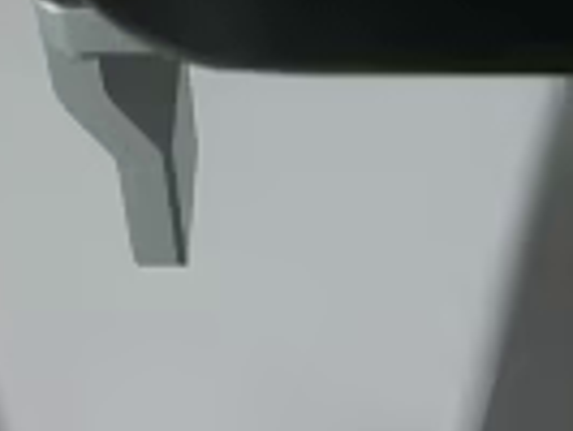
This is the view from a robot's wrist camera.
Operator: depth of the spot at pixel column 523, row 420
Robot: 34.7 cm.
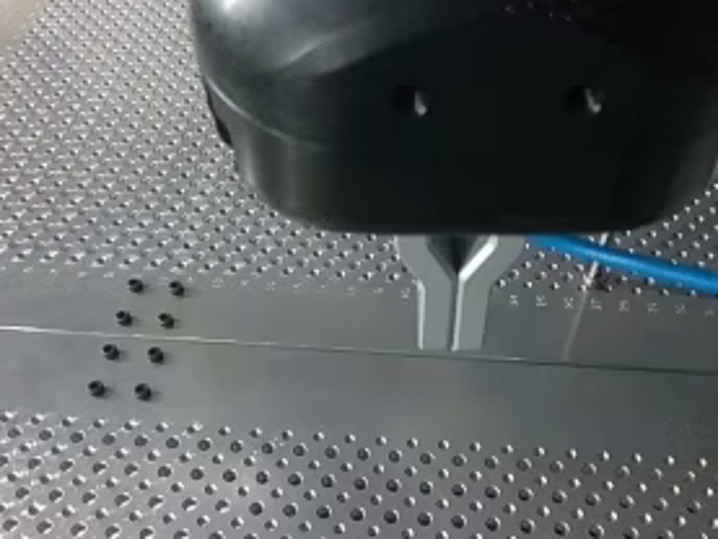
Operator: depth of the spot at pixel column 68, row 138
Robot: 70.2 cm.
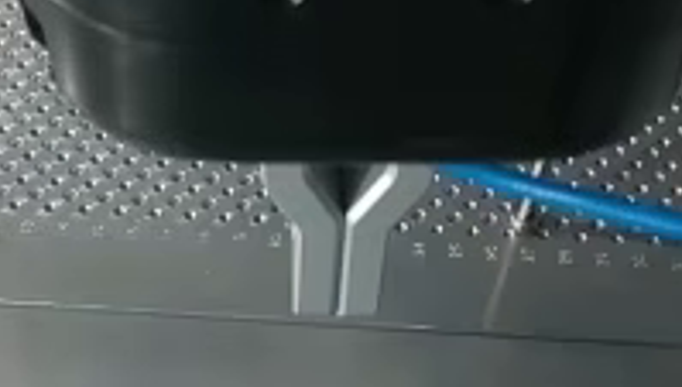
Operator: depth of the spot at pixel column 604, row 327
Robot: 55.4 cm.
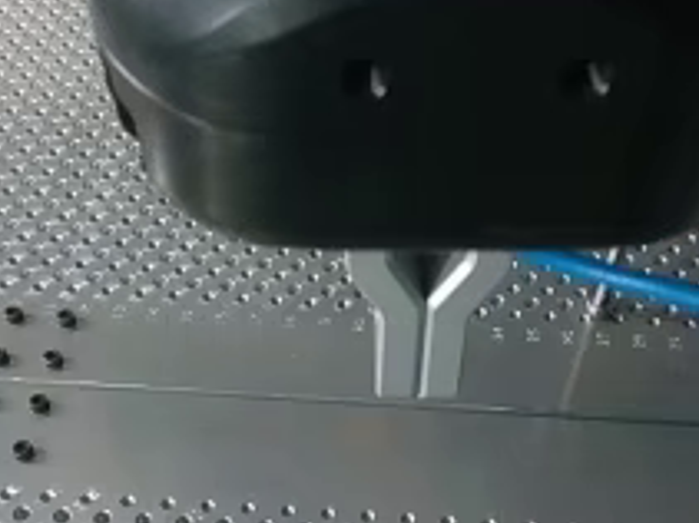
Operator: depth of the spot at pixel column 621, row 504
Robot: 49.9 cm.
